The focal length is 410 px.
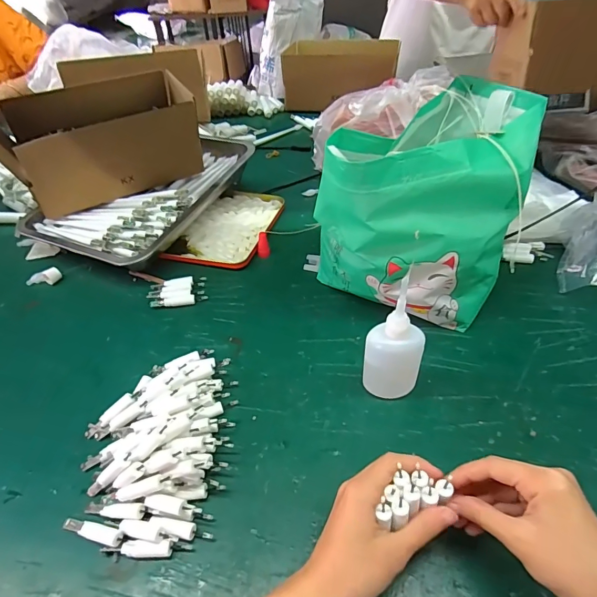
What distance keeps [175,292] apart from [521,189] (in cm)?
44.4

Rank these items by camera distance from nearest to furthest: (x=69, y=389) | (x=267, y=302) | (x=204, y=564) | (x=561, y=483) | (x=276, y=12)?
(x=561, y=483) < (x=204, y=564) < (x=69, y=389) < (x=267, y=302) < (x=276, y=12)

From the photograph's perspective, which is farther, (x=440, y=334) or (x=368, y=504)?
(x=440, y=334)

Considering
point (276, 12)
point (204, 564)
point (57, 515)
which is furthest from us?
point (276, 12)

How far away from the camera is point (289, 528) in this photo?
0.357m

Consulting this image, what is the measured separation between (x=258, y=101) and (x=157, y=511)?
3.373 feet

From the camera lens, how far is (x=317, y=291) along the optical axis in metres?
0.575

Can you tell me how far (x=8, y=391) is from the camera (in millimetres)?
484

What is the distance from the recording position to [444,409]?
0.430 m

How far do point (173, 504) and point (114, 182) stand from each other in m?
0.518

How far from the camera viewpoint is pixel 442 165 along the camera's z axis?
383mm

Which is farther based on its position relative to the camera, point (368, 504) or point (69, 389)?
point (69, 389)

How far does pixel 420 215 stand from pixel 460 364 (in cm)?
18.4

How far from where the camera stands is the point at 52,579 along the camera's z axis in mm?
339

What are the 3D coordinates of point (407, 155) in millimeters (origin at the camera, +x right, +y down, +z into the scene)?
(100, -131, 375)

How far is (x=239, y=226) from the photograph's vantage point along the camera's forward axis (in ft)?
2.266

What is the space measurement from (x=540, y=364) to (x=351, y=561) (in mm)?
313

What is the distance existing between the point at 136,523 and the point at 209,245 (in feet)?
1.358

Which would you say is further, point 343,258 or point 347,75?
point 347,75

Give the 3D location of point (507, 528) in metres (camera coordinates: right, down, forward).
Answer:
(0.144, 0.159, 0.282)

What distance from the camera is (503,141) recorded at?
0.424 metres

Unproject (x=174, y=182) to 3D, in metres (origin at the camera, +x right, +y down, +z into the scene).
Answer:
(-0.222, -0.209, 0.734)

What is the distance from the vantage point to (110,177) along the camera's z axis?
0.659 metres
